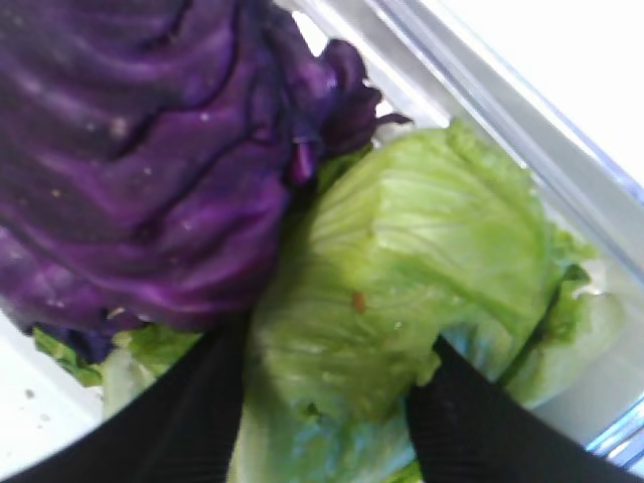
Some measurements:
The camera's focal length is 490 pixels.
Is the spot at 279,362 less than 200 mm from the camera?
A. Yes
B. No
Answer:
A
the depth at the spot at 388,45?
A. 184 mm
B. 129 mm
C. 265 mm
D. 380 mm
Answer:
B
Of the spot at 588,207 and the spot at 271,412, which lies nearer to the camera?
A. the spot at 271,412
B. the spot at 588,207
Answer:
A
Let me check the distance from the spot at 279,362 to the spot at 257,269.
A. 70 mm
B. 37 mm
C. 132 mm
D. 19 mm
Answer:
D
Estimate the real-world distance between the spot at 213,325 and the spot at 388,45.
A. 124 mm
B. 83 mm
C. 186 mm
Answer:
B
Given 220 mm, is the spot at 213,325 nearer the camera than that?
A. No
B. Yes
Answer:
B
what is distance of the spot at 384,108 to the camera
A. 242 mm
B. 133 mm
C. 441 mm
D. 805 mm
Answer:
B
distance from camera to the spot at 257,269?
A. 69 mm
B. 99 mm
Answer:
B
